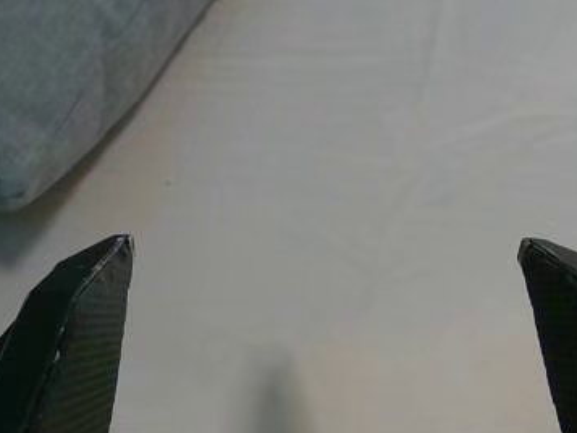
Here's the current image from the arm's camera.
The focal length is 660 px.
distance from camera to the point at (x=261, y=298)	9.7 inches
the point at (x=120, y=204) camera range	10.9 inches
the point at (x=33, y=97) to the point at (x=406, y=257) dist	5.9 inches
camera depth of the point at (x=424, y=149)	11.7 inches
distance to the point at (x=406, y=257) minus distance to the point at (x=33, y=97)	1.5 inches
